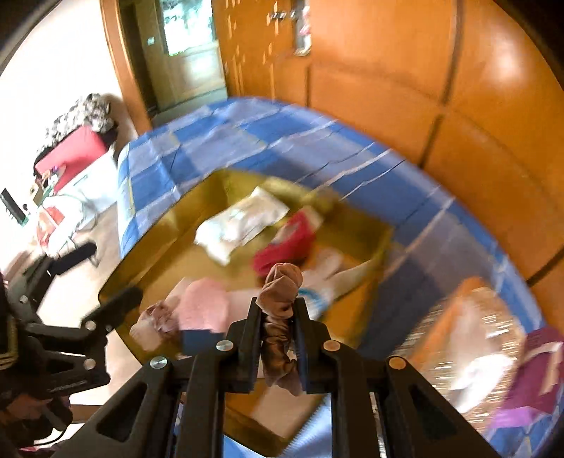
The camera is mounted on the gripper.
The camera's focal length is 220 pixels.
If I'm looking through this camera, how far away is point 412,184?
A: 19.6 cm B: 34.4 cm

B

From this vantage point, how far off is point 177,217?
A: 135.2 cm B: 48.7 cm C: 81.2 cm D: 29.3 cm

D

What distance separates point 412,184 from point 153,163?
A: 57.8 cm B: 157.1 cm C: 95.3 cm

A

